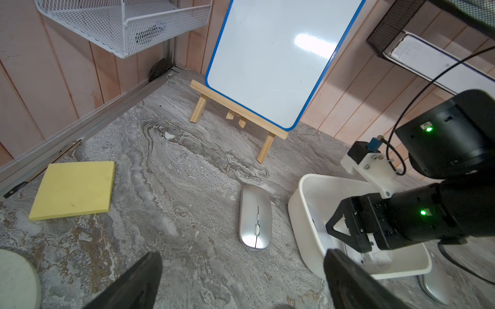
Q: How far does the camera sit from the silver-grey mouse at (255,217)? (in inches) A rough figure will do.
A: 11
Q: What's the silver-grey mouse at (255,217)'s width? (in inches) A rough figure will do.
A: 2
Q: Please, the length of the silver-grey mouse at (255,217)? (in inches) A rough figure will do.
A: 4
